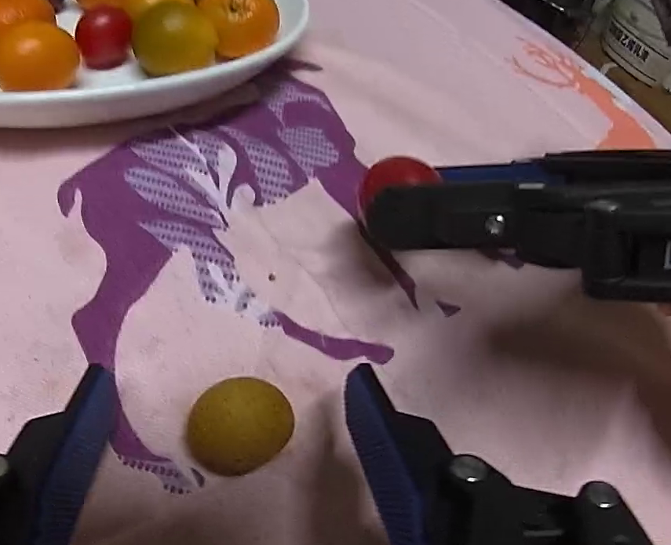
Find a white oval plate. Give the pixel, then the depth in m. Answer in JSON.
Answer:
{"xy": [110, 104], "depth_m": 0.155}

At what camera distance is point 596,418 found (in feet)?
0.542

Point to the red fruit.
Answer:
[396,177]

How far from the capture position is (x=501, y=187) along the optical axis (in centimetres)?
12.0

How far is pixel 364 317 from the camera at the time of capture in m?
0.167

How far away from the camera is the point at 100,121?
16.7cm

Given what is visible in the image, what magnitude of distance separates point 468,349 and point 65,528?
14.0 cm

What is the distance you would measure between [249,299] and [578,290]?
0.490 ft

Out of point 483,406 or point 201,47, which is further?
point 201,47

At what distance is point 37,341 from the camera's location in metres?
0.127

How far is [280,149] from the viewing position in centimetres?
20.4

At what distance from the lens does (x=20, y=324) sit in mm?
128

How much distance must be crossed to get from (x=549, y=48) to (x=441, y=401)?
1.193 ft

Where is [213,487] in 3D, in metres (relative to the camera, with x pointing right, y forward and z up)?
(-0.031, 0.119, -0.059)

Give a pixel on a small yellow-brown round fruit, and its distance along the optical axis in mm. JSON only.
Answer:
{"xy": [239, 426], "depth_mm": 112}

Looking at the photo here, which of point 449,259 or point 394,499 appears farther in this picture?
point 449,259

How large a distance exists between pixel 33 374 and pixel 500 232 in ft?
0.451

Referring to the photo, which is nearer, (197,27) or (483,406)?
(483,406)

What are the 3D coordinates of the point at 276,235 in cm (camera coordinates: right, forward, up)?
(-2.2, 17.8, 1.4)

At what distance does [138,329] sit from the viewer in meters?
0.141
